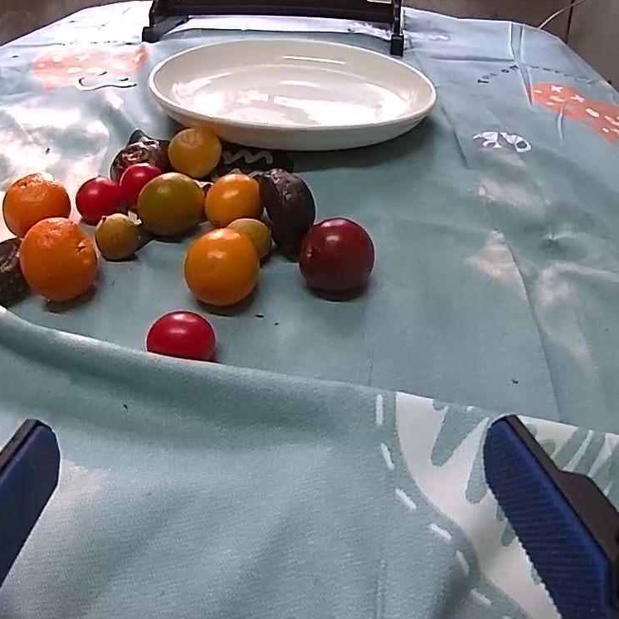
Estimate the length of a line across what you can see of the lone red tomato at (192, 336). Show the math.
Physical size ≈ 3.1 cm
Edges: (150, 328), (216, 341)
Size in the image = √((216 − 150)² + (341 − 328)²) = 67 px
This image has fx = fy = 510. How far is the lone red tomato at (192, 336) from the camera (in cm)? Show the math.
Distance from the camera = focal length × physical size ÷ size in the image = 510 × 3.1 ÷ 67 = 23.6 cm
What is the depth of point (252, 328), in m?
0.25
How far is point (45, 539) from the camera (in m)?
0.15
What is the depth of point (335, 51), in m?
0.52
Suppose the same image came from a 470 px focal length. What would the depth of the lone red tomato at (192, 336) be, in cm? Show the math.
Distance from the camera = focal length × physical size ÷ size in the image = 470 × 3.1 ÷ 67 = 21.7 cm
